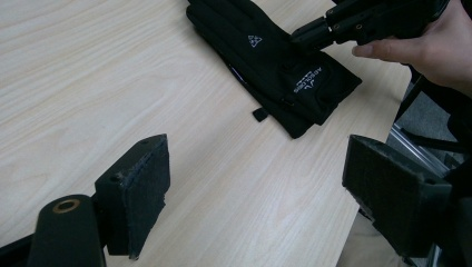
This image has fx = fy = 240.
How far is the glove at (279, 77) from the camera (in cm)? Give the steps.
Real span ≈ 20.0 cm
Endpoints: (187, 13), (330, 113)
Span in the image = √((330 - 187)² + (113 - 13)²) = 174 px
Depth = focal length · real span / span in the image = 240 · 20.0 / 174 = 27.6 cm
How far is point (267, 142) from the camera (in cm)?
25.2
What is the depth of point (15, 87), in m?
0.20
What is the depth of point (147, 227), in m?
0.08
